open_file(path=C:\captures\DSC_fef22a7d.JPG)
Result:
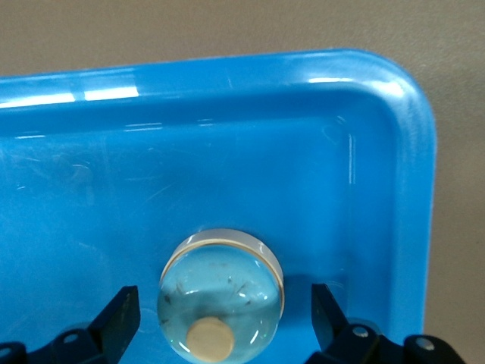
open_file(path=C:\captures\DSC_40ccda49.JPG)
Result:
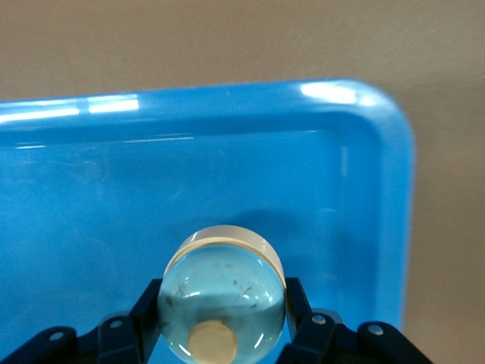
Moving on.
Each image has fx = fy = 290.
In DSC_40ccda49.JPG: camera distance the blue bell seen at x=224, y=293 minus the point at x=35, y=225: -3 inches
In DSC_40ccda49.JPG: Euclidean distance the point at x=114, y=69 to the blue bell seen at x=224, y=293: 5 inches
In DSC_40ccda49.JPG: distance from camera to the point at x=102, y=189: 7 inches
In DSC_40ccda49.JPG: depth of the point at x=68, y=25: 6 inches
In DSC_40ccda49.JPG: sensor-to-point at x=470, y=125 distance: 6 inches
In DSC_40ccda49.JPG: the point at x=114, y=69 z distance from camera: 6 inches
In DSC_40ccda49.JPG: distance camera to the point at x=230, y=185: 7 inches
